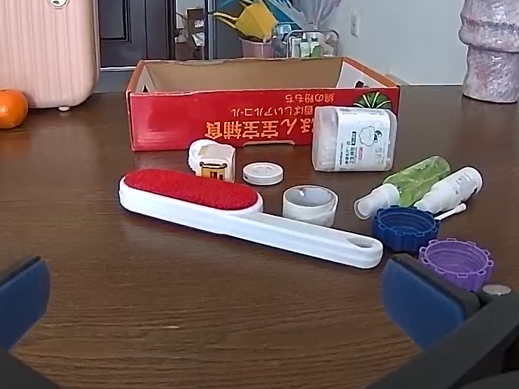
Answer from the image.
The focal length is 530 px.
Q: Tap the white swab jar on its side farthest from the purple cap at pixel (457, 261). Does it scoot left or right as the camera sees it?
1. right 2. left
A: 1.
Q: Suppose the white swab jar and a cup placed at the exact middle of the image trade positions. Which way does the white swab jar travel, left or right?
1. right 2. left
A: 2.
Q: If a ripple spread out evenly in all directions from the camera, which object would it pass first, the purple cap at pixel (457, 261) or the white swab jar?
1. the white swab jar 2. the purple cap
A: 2.
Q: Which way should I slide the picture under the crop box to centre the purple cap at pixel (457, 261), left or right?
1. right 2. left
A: 2.
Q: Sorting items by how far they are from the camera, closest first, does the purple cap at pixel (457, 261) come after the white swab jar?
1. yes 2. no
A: 2.
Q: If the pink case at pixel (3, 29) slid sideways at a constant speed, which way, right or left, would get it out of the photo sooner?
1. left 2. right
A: 1.
